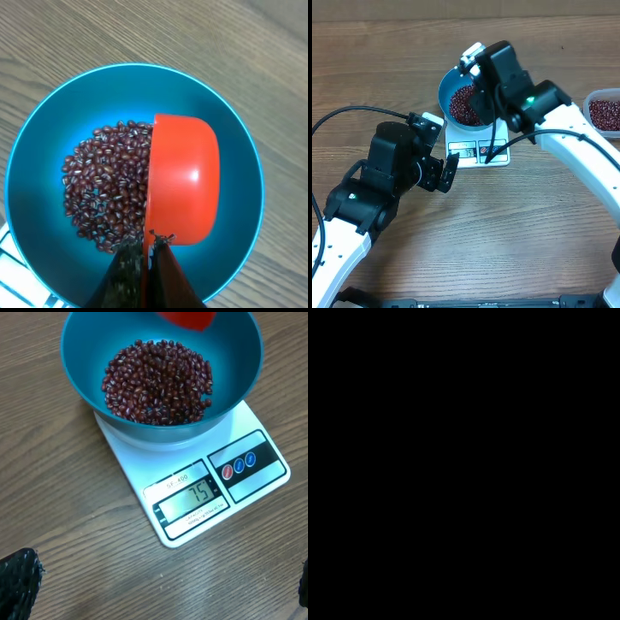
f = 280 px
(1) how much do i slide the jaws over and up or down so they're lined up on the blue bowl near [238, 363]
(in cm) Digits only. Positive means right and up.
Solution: (+5.9, +4.4)
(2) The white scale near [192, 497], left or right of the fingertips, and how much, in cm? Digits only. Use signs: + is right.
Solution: +1.6
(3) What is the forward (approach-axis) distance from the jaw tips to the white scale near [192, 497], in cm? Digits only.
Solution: 15.8
